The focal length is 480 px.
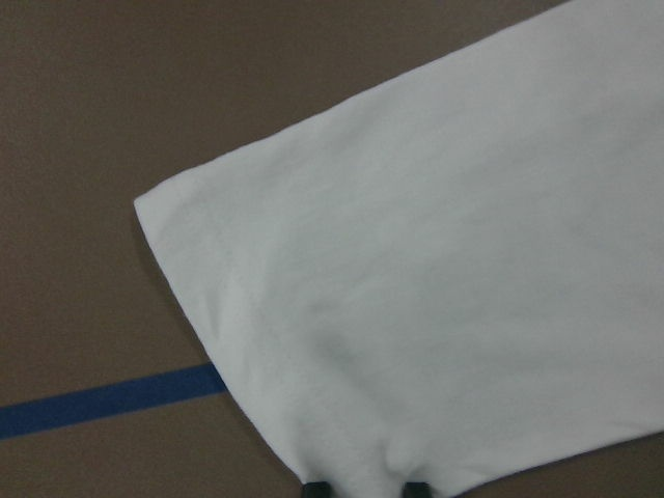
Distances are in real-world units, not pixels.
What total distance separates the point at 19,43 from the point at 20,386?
0.122 meters

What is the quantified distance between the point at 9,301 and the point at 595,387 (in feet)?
0.647

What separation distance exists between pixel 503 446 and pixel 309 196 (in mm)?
104

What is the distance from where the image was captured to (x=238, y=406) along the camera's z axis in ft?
0.516

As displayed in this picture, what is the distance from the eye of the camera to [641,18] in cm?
18.0

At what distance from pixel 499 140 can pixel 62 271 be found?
15.8 cm

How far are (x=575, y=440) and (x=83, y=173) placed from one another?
0.618ft

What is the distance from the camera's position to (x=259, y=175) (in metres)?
0.168

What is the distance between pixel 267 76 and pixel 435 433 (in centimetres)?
13.6

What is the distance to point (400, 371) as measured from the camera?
0.159m

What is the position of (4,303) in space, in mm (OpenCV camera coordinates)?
(-110, 17, 161)

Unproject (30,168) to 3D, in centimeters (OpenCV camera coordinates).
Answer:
(-10.5, -2.9, 16.8)

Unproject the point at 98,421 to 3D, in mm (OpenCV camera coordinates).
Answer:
(-76, 55, 156)

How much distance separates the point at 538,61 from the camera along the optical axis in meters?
0.176

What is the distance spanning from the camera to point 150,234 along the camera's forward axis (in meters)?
0.165

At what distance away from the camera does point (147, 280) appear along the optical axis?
16.3 centimetres

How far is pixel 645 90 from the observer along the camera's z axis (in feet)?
0.576

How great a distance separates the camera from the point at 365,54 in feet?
0.576
